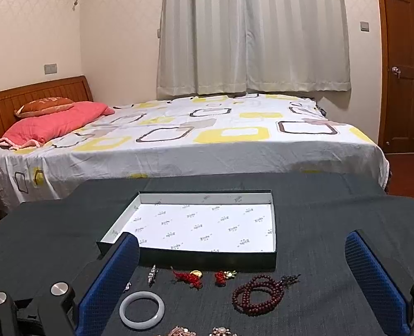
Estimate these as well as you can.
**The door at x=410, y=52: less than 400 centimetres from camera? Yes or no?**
Yes

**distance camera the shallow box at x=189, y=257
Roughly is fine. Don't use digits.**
Forty centimetres

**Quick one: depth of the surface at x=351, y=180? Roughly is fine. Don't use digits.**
Sixty-four centimetres

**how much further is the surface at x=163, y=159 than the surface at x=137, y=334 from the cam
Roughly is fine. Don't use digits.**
Fifty-six centimetres

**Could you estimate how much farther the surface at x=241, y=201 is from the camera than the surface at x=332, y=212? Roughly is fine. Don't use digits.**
Eight centimetres

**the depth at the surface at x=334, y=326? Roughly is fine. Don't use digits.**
Twenty-five centimetres

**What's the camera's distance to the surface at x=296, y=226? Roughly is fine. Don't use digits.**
Forty-seven centimetres

